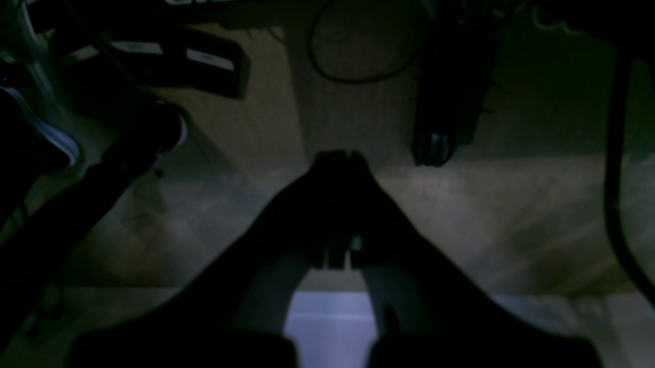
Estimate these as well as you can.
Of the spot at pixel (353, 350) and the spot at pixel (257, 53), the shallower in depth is the spot at pixel (257, 53).
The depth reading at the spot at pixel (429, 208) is 89.5 cm.
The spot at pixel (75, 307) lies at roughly 137.4 cm from the camera.
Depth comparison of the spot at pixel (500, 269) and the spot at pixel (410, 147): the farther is the spot at pixel (500, 269).
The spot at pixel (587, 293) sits 112.0 cm from the camera.
